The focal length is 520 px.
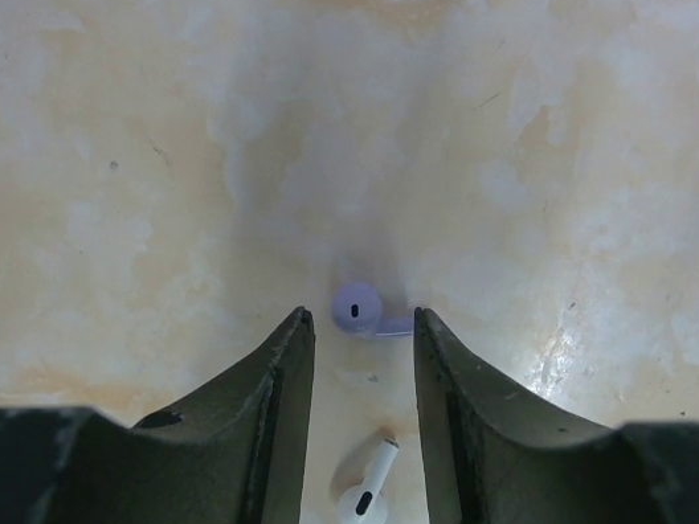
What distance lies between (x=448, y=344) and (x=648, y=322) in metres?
0.087

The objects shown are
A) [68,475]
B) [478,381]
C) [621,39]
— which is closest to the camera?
[68,475]

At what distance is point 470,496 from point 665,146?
5.27 inches

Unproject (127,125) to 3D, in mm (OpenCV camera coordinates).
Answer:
(-67, -41, 156)

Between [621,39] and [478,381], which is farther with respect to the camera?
[621,39]

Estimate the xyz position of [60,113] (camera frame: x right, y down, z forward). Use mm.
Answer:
(-87, -45, 156)

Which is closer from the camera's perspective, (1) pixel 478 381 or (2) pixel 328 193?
(1) pixel 478 381

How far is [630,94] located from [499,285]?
68mm

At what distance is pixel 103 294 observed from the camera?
165 millimetres

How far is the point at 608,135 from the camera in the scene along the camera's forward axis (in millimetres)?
152

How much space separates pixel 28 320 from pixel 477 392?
148mm

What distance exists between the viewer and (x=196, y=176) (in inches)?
6.20

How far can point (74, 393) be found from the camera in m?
0.171

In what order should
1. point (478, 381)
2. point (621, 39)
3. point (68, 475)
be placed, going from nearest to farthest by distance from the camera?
point (68, 475)
point (478, 381)
point (621, 39)

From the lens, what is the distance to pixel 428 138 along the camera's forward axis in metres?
0.154

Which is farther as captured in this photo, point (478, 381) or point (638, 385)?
point (638, 385)

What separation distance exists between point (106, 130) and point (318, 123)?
0.064 meters

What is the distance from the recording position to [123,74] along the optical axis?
0.153 meters

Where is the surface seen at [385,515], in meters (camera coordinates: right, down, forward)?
(0.012, 0.084, 0.170)

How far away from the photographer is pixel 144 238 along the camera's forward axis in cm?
16.1

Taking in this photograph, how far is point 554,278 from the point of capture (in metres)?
0.160

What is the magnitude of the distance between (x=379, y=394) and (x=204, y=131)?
0.099 meters

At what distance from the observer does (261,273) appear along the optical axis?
16.2 cm
